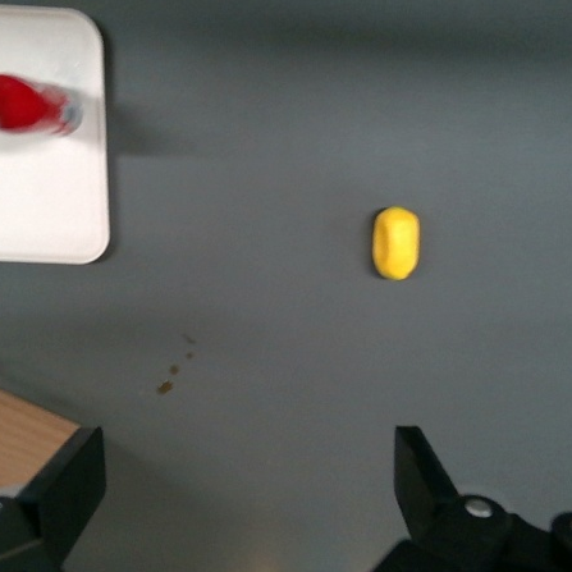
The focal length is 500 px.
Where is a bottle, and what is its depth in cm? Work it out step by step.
Position in the image: (10, 103)
Edges: (1, 128), (14, 76)
Span in the image = sqrt((14 - 1)^2 + (128 - 76)^2) = 54 px
Real span: about 4.5 cm
Distance from the camera = focal length * real span / span in the image = 500 * 4.5 / 54 = 41.7 cm
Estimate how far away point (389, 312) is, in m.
0.601
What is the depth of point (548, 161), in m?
0.560
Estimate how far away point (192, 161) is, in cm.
54.9
